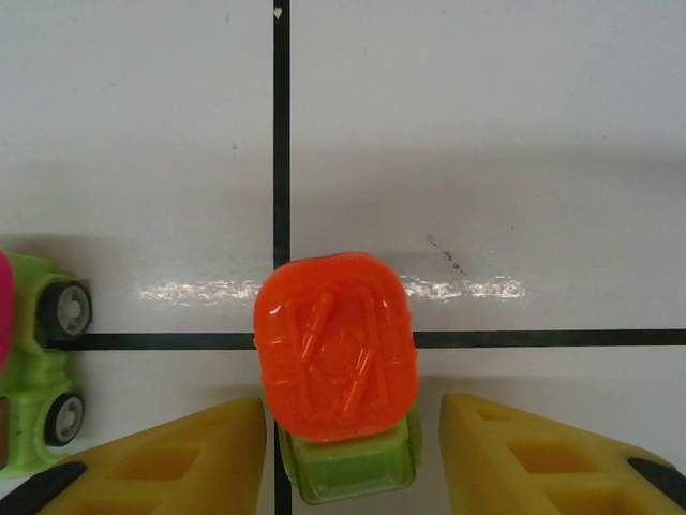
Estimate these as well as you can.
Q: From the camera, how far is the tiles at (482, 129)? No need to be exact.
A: 0.10m
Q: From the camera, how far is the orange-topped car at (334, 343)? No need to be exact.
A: 0.06m
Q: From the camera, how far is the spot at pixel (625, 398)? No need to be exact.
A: 0.10m
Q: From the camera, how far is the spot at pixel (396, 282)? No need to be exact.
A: 0.07m
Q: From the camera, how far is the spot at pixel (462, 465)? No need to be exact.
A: 0.08m
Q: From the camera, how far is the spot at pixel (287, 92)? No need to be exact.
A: 0.10m
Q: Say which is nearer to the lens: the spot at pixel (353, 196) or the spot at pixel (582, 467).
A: The spot at pixel (582, 467)
